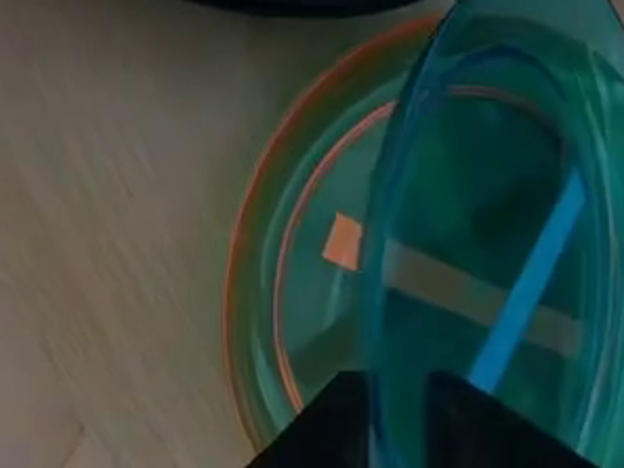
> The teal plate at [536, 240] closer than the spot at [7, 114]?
nope
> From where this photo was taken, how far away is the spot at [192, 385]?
170 mm
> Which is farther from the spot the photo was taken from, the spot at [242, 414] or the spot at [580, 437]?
the spot at [580, 437]
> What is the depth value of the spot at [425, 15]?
191 mm
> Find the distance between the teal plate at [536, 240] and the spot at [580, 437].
62 mm
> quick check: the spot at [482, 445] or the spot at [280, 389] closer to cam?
the spot at [482, 445]
